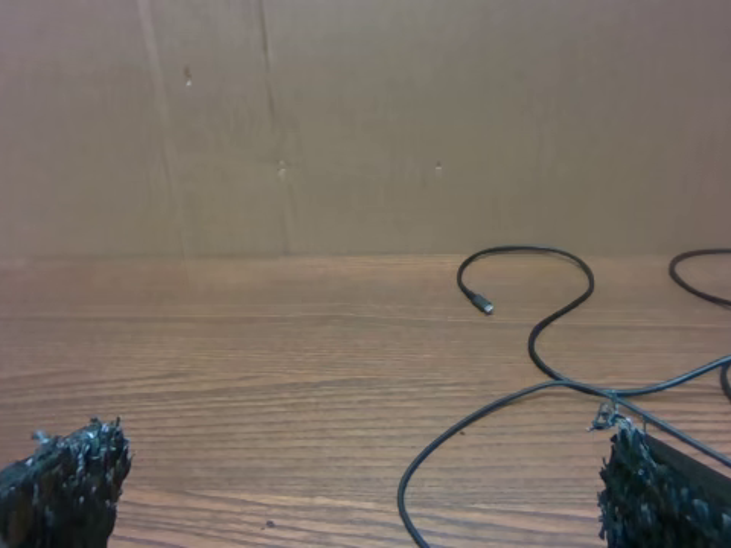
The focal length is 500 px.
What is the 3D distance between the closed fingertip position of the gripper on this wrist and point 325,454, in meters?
0.260

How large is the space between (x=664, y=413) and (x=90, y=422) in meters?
0.429

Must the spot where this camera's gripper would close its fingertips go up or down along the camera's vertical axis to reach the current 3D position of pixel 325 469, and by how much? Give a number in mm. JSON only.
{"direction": "down", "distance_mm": 94}

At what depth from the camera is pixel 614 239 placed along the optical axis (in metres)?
0.598

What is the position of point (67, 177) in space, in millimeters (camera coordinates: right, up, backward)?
(-390, 127, -646)

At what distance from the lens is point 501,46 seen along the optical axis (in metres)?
0.523

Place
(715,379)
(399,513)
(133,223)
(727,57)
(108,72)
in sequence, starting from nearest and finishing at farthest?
1. (399,513)
2. (715,379)
3. (727,57)
4. (108,72)
5. (133,223)

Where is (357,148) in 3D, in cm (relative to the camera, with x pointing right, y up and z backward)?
(-1.0, 15.0, -58.8)

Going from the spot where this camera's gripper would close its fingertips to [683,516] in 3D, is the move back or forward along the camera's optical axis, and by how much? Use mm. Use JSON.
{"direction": "back", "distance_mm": 21}

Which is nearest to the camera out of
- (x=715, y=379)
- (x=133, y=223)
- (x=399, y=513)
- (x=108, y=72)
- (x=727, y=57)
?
(x=399, y=513)

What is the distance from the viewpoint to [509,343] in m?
0.444

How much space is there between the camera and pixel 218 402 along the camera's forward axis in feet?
1.289

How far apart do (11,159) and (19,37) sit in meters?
0.155

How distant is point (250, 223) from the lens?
25.34 inches

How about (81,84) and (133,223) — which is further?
(133,223)

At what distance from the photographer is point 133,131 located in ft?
1.999

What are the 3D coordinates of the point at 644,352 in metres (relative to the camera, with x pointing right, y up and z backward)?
(0.240, -0.067, -0.420)

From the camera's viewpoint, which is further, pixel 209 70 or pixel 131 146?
pixel 131 146

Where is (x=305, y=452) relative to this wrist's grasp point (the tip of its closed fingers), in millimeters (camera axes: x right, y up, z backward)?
(-42, -89, -245)

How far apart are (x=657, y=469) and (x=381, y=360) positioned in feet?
1.174

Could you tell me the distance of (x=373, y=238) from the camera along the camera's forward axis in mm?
634

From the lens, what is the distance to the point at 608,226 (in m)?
0.592

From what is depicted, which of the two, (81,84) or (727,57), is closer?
(727,57)

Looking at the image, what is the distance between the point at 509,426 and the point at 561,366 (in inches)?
3.58

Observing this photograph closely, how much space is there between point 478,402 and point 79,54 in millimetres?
587

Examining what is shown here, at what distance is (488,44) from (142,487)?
515mm

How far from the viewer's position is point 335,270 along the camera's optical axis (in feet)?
1.978
